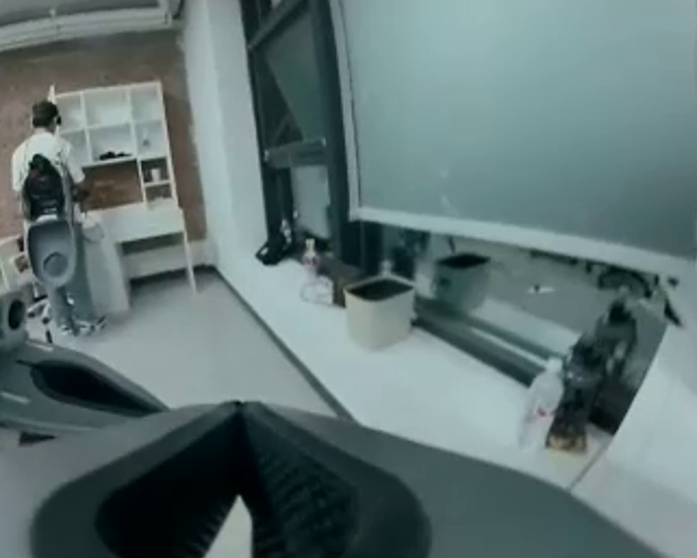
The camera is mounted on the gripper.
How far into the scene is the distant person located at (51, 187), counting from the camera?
Close to 1.34 metres.
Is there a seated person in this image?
No.
